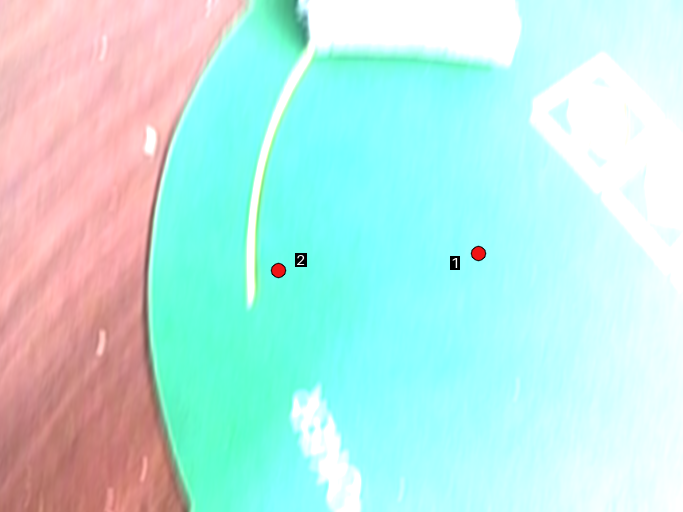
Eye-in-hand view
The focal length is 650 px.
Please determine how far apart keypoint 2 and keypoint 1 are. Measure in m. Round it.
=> I get 0.07 m.
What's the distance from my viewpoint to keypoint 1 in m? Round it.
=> 0.24 m from the camera.
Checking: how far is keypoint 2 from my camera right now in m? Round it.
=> I'd say 0.23 m.
